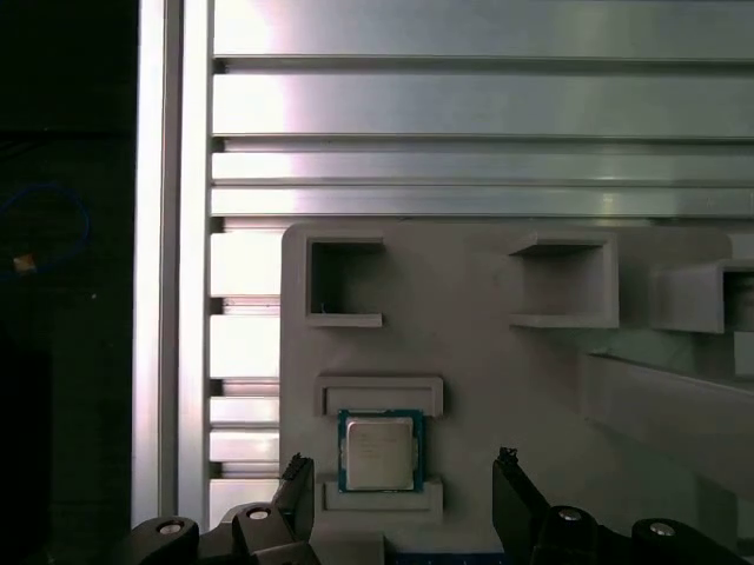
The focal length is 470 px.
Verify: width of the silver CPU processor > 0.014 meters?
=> yes
